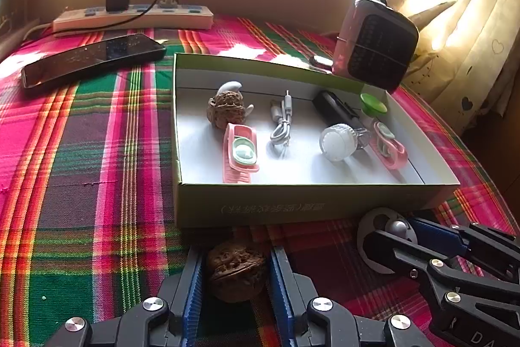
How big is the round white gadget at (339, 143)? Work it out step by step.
Actual span ≈ 2.6 cm
Edge pixels: (329, 126), (347, 156)
Span in pixels = √((347 - 329)² + (156 - 126)²) = 35 px
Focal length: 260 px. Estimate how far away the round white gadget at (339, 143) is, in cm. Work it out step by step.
Depth = focal length × actual span / span in pixels = 260 × 2.6 / 35 = 19.3 cm
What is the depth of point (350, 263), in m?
0.146
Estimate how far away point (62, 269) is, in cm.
10.7
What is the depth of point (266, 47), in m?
0.356
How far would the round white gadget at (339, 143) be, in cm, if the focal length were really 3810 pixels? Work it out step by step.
Depth = focal length × actual span / span in pixels = 3810 × 2.6 / 35 = 283.0 cm
